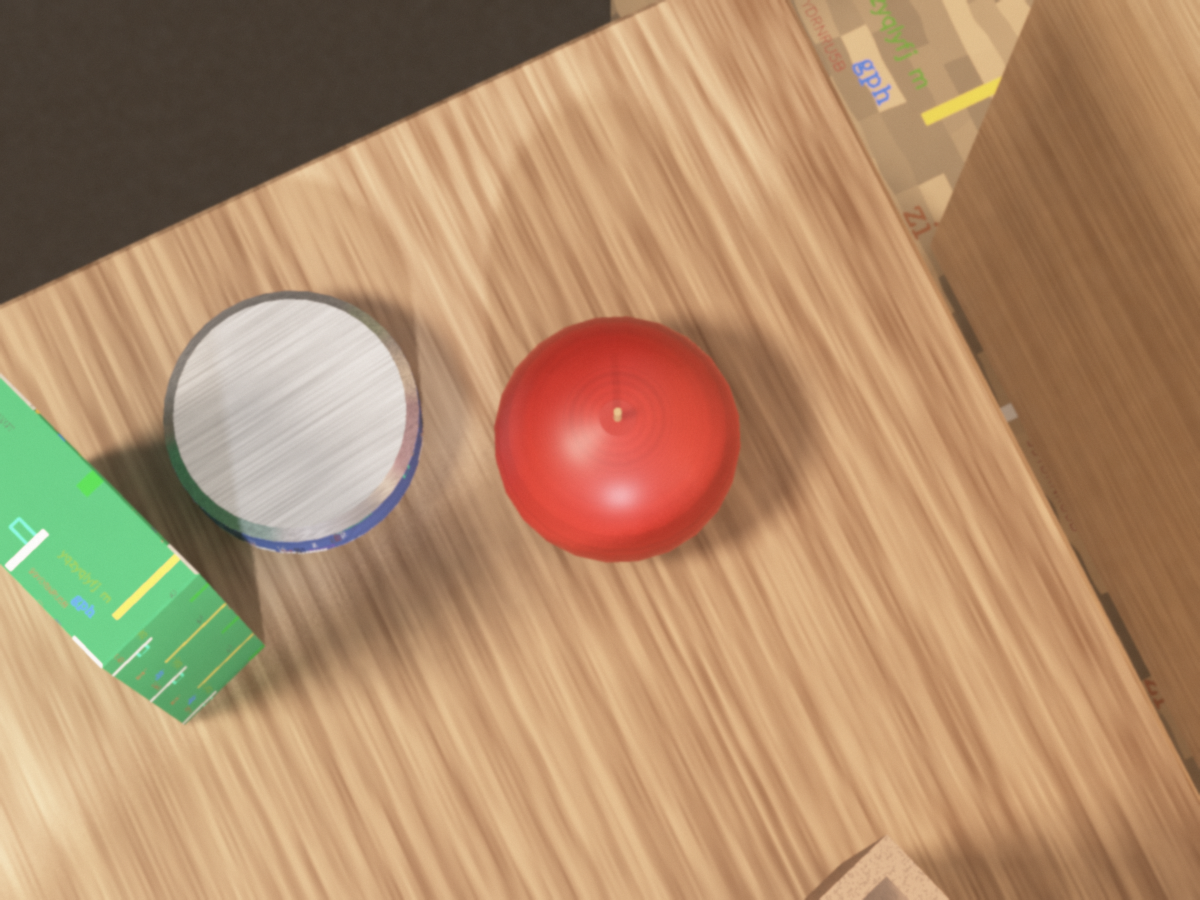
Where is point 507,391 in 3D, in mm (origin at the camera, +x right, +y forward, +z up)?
(-30, 1015, 19)

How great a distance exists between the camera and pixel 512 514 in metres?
1.061

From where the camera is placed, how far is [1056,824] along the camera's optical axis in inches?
41.03

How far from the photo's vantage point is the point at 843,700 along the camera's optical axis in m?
1.050

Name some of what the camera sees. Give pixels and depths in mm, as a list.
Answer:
- can (293, 421): 1031 mm

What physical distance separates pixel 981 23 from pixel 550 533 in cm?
92.5

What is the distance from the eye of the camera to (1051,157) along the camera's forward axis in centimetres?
148.4

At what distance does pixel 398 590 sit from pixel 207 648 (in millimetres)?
99

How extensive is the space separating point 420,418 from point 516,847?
0.147 meters

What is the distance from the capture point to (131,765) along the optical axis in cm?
104.6

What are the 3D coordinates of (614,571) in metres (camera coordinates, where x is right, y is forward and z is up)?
(0.005, 1.057, -0.041)

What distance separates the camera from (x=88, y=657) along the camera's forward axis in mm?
1052

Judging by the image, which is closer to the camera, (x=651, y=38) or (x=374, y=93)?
(x=651, y=38)

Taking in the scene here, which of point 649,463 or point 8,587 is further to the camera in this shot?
point 8,587

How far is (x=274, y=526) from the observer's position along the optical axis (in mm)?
1025

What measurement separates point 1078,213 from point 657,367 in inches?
21.05

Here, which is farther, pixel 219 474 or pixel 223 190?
pixel 223 190

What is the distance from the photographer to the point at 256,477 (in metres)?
1.028
